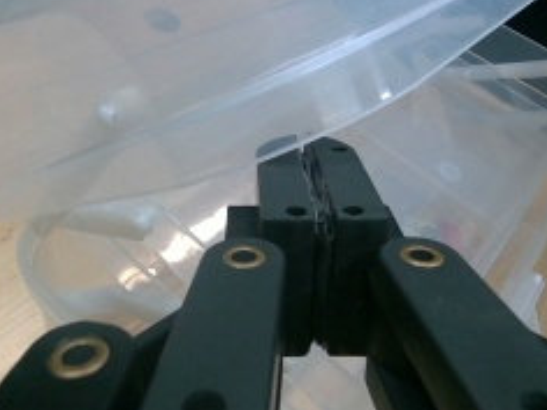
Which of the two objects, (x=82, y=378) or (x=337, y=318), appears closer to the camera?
(x=82, y=378)

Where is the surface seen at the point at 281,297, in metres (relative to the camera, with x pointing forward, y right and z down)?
(0.068, 0.001, 0.012)

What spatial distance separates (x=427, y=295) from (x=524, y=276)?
231 mm

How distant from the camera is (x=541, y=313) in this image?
0.38 metres

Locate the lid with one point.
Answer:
(237, 59)

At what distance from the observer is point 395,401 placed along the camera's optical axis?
0.246 ft

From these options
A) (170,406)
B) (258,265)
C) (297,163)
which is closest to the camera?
(170,406)

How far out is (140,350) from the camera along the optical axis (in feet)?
0.21

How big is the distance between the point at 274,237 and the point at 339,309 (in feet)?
0.06

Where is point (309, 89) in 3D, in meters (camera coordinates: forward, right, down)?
(0.109, 0.008, -0.025)

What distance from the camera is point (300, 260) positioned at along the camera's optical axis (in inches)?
3.38

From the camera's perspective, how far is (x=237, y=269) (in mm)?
73

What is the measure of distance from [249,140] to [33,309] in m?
0.25

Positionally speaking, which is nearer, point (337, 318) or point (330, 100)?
point (337, 318)

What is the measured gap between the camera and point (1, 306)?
0.972 feet

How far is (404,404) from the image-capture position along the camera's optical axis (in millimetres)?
74

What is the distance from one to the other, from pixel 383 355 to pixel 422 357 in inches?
0.77

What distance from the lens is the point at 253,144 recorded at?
0.11 m
